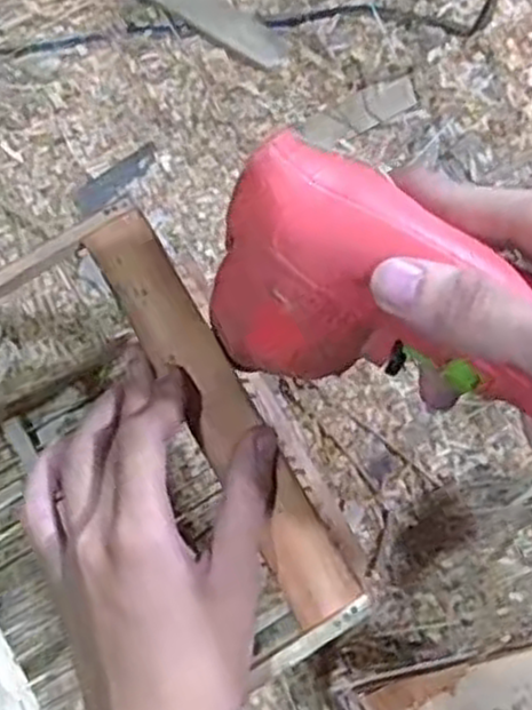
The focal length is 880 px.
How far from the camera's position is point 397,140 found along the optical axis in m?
0.622

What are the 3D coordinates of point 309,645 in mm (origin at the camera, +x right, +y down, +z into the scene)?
(18, 119, 368)

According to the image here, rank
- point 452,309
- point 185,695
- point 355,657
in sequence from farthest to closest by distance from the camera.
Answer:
point 355,657
point 185,695
point 452,309

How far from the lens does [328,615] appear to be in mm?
369

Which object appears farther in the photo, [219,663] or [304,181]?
[219,663]

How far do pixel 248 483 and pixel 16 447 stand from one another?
28.5 cm

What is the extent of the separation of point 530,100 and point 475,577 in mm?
335

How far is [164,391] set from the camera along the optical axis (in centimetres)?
37.2

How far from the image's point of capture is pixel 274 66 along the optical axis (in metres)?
0.637

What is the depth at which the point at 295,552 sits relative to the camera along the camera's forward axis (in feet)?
1.226

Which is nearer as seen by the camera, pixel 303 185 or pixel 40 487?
pixel 303 185

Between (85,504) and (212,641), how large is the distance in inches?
2.93

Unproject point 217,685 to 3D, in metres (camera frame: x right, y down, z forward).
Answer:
(-0.017, 0.121, 0.331)

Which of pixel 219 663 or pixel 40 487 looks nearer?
pixel 219 663

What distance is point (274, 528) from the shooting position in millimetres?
377

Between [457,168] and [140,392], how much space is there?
32.3 centimetres

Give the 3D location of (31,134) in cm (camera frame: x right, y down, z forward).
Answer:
(-17.1, -16.1, 64.2)

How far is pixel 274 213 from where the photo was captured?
28.8 centimetres

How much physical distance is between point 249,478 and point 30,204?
0.352 metres

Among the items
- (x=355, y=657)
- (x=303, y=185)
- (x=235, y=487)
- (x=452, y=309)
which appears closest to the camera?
(x=452, y=309)

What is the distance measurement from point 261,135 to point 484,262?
1.305 feet

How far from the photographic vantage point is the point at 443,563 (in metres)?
0.590

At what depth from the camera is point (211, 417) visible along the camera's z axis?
0.386 m
